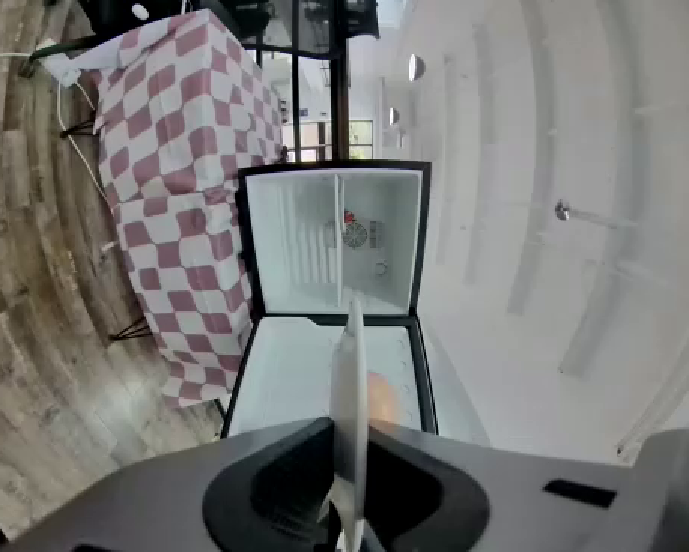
[INFO] line length the surface at column 315, row 424 to the surface at column 277, row 172: 538 mm
[INFO] the surface at column 315, row 424 range from camera: 87 mm
[INFO] lens-to-surface at column 420, row 390 distance: 431 mm
